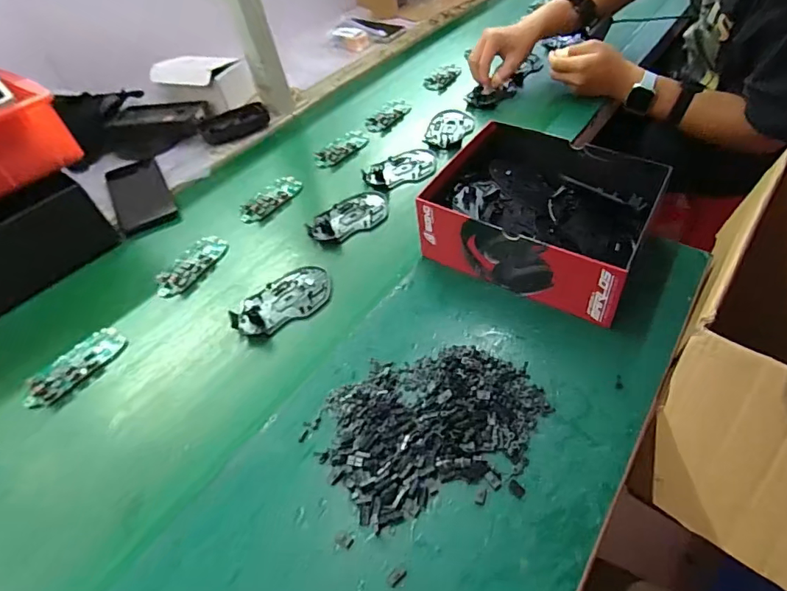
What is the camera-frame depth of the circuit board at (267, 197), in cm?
69.2
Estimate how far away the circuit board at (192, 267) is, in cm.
60.7
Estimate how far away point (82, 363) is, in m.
0.504
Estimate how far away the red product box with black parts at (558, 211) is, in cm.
58.3
